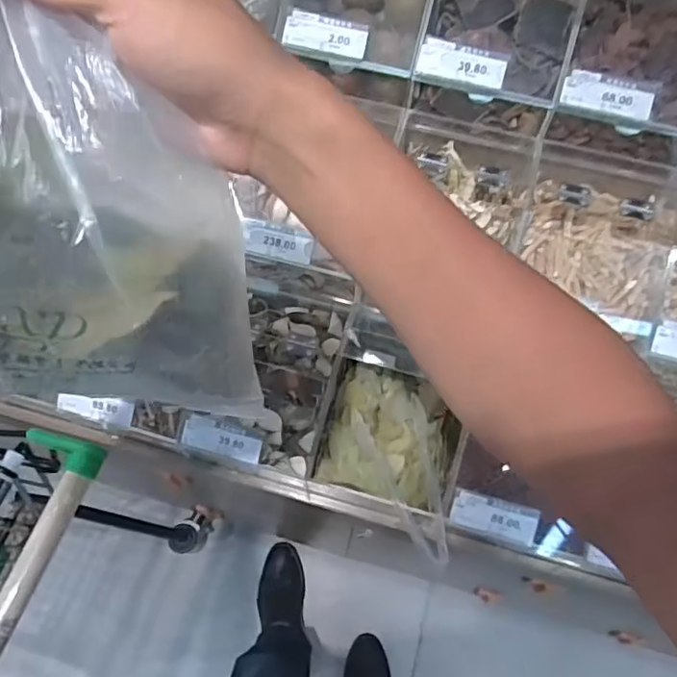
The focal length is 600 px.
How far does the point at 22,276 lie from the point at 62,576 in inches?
54.25

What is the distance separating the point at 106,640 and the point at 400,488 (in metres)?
1.004

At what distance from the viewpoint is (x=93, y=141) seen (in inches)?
9.12

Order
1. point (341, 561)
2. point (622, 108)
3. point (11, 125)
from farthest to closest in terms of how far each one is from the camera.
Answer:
point (341, 561) → point (622, 108) → point (11, 125)

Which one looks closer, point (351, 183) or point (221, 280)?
point (351, 183)

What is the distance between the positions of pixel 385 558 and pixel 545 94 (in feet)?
3.507

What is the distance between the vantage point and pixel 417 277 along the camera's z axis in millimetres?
262

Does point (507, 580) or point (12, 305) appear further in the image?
point (507, 580)

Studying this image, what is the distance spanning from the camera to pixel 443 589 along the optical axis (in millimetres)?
1350

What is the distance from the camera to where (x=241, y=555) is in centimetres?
141.3

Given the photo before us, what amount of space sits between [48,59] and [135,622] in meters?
1.402

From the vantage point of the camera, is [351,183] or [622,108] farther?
[622,108]

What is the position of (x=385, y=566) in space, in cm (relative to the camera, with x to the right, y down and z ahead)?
(10.9, 53.1, 138.8)

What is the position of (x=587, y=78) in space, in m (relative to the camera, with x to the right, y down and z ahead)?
(0.270, -0.283, 0.648)

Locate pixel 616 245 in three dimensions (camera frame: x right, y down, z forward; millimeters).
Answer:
(336, -112, 721)

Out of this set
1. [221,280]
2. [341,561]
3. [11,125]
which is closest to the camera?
[11,125]

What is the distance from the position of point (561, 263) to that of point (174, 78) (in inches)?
23.32

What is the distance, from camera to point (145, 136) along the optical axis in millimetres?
235

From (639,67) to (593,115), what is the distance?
2.95 inches

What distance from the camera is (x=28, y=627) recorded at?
52.85 inches

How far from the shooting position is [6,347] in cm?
26.1

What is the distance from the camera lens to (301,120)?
0.780 ft

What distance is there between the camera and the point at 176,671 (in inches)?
52.18
